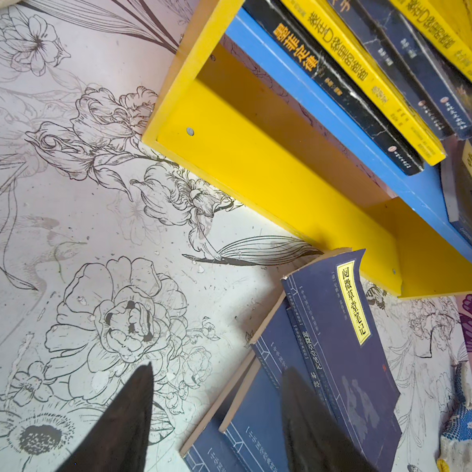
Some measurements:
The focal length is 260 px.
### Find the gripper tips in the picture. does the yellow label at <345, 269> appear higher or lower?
The yellow label at <345, 269> is higher in the picture.

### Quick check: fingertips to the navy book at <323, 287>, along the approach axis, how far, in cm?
Close to 17.8cm.

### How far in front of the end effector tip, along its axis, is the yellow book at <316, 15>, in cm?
About 14.0cm, forward only.

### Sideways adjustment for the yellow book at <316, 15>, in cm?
Maybe 6.5cm right.

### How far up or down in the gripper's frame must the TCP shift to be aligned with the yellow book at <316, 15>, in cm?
Move 12.6cm up.

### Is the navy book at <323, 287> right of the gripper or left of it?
It's right for the navy book at <323, 287>.

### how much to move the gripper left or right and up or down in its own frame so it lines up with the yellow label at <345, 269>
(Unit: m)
Move 0.161m right and 0.097m down.

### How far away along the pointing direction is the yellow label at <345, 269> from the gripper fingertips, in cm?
Around 20.6cm to go.

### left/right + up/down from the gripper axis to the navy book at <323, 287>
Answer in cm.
You'd move 12.5cm right and 10.1cm down.

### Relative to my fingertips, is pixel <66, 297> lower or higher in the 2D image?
In the 2D image, pixel <66, 297> appears higher than the fingertips.

